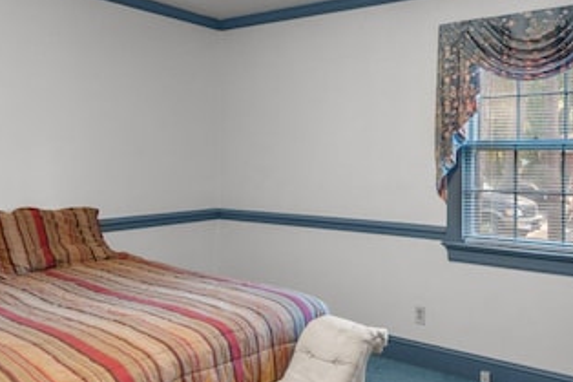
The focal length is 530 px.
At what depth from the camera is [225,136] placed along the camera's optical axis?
475 cm

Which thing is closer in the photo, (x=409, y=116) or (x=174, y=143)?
(x=409, y=116)

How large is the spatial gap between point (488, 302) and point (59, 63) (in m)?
3.17

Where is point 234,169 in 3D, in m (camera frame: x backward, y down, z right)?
(-4.68, -0.20, -0.40)

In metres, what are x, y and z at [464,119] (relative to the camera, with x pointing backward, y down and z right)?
(-3.12, -0.44, 1.10)

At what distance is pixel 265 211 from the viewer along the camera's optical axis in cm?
445

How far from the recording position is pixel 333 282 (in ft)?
13.1

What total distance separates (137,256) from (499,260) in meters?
2.42

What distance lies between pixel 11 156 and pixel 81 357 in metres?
2.06

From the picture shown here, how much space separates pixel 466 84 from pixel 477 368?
1746mm

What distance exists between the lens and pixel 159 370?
1.99 metres

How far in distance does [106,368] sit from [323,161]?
240 centimetres

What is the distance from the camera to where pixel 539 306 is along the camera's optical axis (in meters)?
2.95

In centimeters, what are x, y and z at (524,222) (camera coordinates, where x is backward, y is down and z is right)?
(-304, 19, 144)

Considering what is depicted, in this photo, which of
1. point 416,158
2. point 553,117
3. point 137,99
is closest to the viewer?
point 553,117

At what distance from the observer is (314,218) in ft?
13.4

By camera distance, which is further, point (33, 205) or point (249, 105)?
point (249, 105)

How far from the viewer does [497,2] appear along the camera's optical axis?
3022 millimetres

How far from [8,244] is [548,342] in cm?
312

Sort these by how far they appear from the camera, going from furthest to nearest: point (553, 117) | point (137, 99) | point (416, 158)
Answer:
point (137, 99) → point (416, 158) → point (553, 117)

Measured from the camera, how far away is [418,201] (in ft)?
11.4

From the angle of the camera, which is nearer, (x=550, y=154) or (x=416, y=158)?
(x=550, y=154)

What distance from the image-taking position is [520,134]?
301 centimetres
